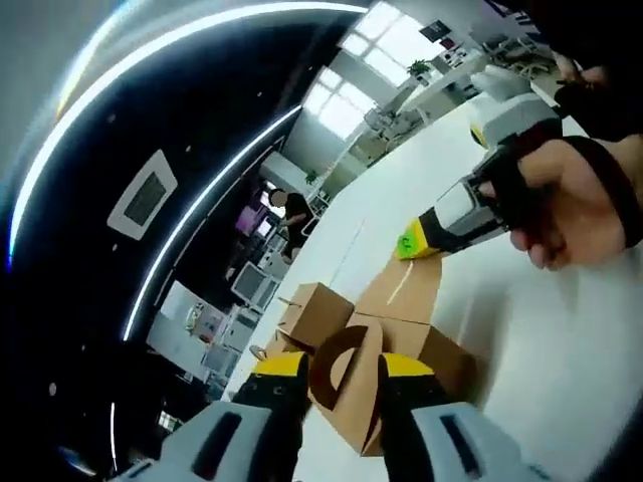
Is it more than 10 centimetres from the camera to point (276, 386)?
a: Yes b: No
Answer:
b
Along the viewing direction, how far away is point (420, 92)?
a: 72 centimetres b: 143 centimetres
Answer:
b
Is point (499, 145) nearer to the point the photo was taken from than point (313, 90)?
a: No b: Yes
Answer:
b
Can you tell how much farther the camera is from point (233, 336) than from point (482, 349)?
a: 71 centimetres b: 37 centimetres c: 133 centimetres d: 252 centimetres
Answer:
d
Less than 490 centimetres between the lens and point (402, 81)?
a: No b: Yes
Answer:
b
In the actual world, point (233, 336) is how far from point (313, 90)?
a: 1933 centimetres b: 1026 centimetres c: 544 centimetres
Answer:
c
